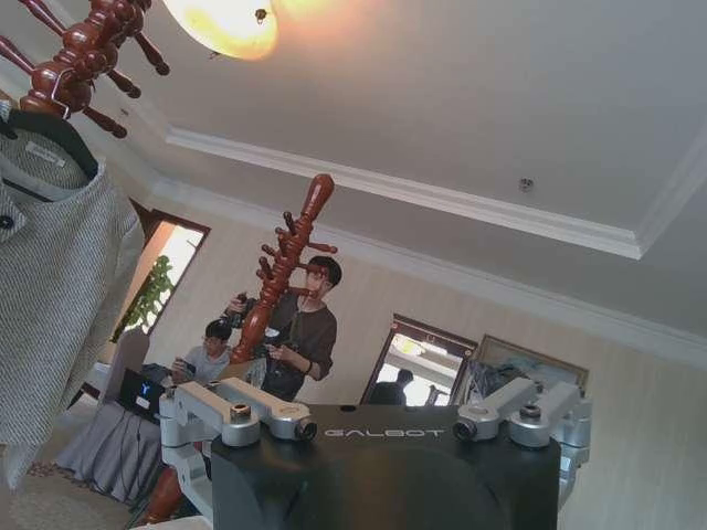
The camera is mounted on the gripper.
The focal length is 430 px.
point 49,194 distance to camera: 67.5 cm
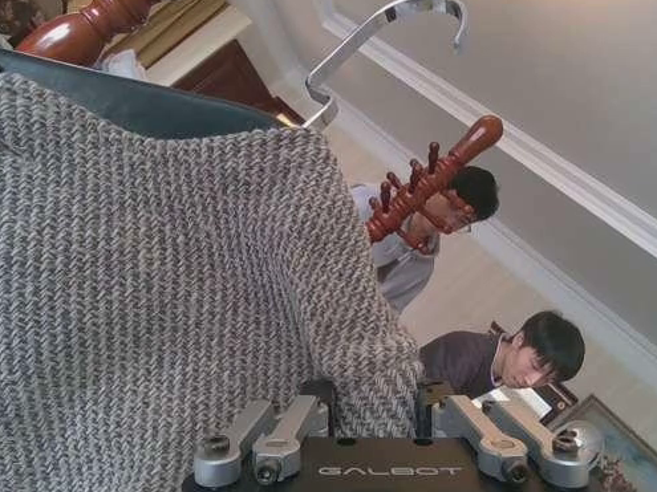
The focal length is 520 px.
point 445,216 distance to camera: 156.4 cm
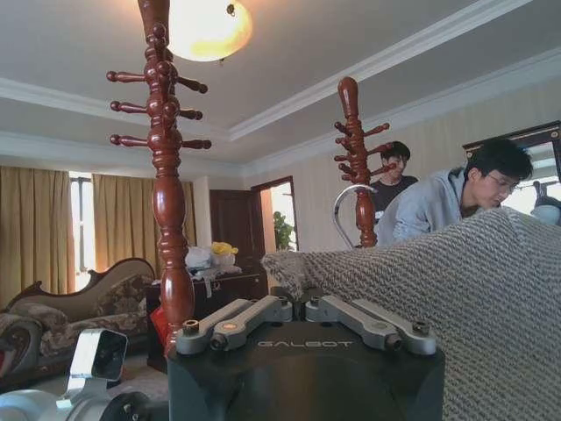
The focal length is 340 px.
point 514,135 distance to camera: 305.3 cm
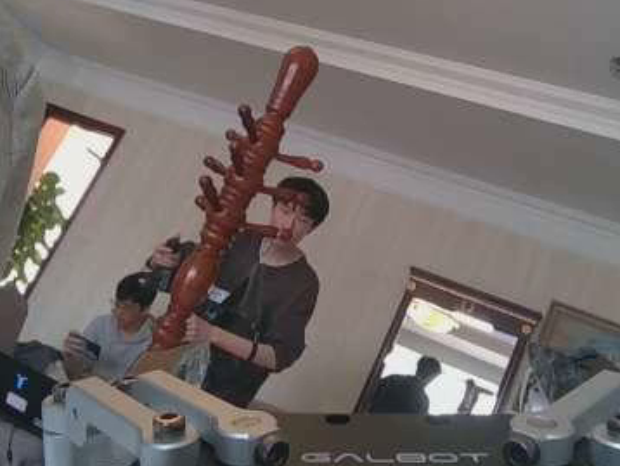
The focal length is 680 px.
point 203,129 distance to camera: 471.2 cm
